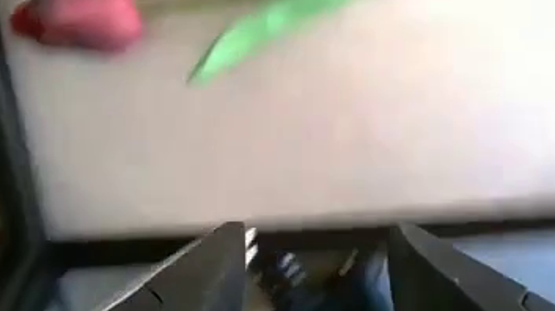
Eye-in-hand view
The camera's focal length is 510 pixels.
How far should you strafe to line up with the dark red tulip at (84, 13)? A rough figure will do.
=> Left 8 cm
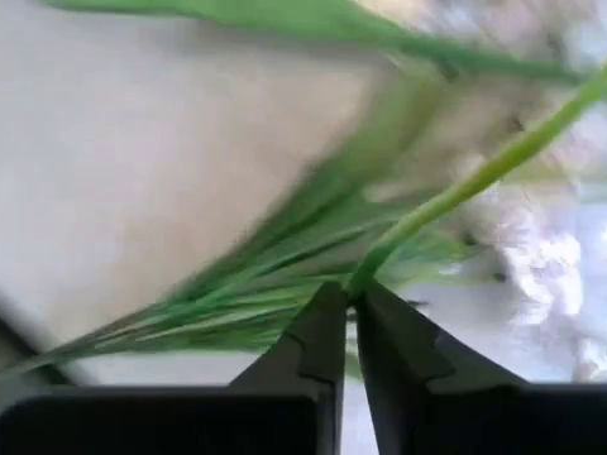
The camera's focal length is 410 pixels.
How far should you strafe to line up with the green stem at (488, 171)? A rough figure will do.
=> Right 4 cm
